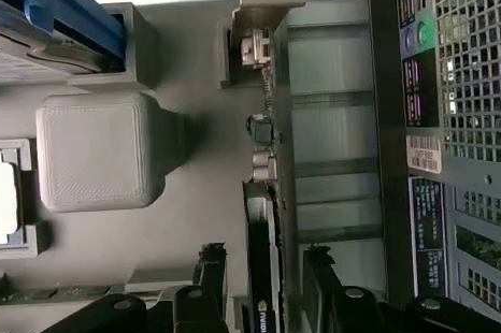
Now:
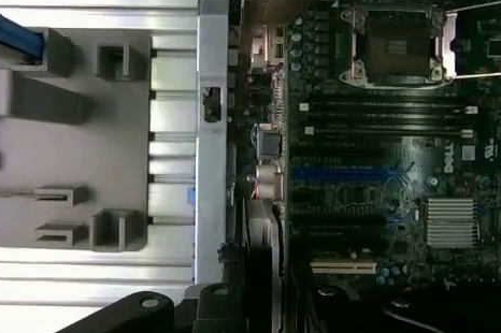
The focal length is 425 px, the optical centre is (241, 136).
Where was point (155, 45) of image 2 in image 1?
[291, 25]
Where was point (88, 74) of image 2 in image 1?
[192, 81]
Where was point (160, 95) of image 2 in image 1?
[306, 104]
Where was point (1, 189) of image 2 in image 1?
[62, 282]
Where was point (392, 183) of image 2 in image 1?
out of view
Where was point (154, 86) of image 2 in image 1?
[295, 91]
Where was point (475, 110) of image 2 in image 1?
out of view
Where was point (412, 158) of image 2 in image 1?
out of view
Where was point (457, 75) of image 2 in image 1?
out of view
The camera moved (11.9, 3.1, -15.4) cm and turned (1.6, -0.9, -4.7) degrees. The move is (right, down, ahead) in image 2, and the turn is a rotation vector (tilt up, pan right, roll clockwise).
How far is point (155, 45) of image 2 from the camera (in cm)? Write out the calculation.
In image 1: (291, 25)
Lens distortion: small
Corrected for the turn = (291, 25) rotated by (-1.6, 0.9, 4.7) degrees = (306, 42)
Shift in x = 306 − 155 = 151 px
Pixels from centre = 306 − 241 = 65 px
Depth = (focal length × move right − pixels from centre × move ahead) / shift = (425 × 11.9 − 65 × (-15.4)) / 151 = (5057.5 − (-1001)) / 151 = 6058.5 / 151 = 40.1 cm
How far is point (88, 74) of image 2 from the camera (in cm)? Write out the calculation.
In image 1: (192, 81)
Lens distortion: small
Corrected for the turn = (192, 81) rotated by (-1.6, 0.9, 4.7) degrees = (203, 90)
Shift in x = 203 − 88 = 115 px
Pixels from centre = 203 − 241 = -38 px
Depth = (focal length × move right − pixels from centre × move ahead) / shift = (425 × 11.9 − (-38) × (-15.4)) / 115 = (5057.5 − 585.2) / 115 = 4472.3 / 115 = 38.9 cm
